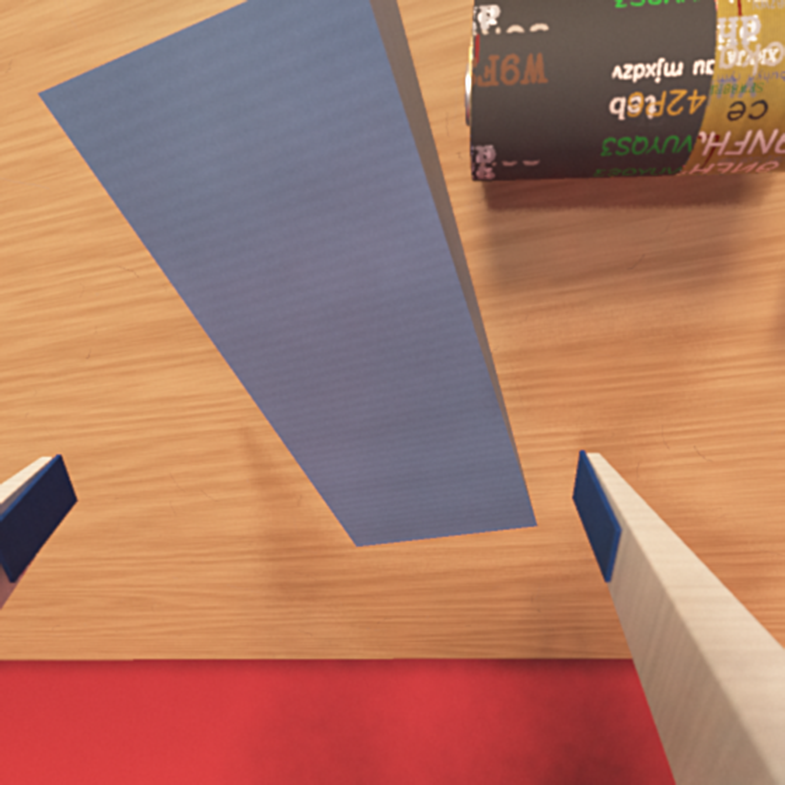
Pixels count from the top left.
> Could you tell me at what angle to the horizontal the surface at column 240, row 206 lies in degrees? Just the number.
12
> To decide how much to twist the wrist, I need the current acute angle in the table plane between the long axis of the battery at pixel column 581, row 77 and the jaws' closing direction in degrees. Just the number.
2
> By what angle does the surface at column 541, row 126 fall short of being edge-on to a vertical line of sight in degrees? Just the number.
75
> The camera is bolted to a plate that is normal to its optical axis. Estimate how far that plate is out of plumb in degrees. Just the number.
56
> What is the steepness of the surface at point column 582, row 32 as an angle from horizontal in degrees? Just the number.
36
